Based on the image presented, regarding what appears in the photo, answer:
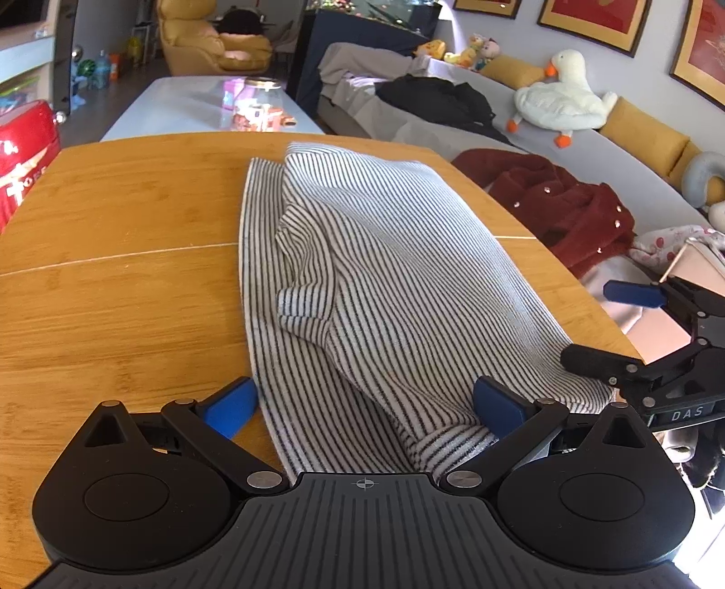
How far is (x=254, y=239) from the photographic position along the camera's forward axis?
0.221 m

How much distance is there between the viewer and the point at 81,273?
0.168m

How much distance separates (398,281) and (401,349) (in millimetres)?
49

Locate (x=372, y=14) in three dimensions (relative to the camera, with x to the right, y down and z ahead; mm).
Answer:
(66, -2169, 1895)

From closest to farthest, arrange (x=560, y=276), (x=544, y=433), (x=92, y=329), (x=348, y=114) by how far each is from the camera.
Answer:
1. (x=544, y=433)
2. (x=92, y=329)
3. (x=560, y=276)
4. (x=348, y=114)

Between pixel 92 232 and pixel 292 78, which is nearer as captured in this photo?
pixel 92 232

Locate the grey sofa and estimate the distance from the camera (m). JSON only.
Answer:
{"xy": [568, 153], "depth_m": 1.187}

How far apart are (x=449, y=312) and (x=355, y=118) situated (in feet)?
5.351

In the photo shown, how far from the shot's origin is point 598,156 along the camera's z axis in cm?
107.8

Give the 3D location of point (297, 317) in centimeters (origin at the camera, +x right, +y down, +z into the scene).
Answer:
(-3.4, 0.9, 17.4)

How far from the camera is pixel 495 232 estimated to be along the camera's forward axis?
0.366 m

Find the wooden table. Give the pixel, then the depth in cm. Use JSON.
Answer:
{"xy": [113, 281], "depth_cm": 17.4}

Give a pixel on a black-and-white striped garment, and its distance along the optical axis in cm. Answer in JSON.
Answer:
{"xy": [376, 281], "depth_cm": 19.4}

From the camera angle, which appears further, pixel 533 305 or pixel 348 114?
pixel 348 114

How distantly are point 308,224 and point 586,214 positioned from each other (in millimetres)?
690

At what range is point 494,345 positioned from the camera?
18.3 centimetres

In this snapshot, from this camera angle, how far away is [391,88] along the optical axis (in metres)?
1.378

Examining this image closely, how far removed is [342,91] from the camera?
171.7cm

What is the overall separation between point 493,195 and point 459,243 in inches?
27.23

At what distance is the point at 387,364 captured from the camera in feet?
0.512
